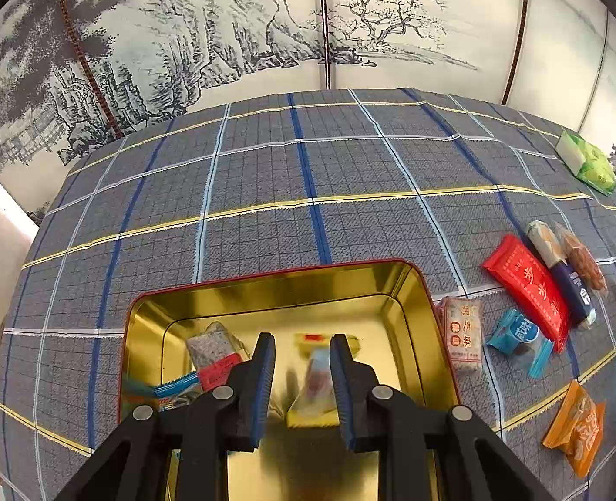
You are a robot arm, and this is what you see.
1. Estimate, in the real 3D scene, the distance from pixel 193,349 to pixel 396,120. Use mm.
368 millimeters
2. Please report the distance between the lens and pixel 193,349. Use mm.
132 millimeters
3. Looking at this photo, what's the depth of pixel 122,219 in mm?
258 millimeters
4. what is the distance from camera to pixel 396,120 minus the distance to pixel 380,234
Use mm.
118 millimeters
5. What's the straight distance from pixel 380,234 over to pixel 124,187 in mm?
327 millimeters
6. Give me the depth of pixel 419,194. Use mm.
246 millimeters
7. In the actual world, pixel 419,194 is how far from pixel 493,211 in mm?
86 millimeters
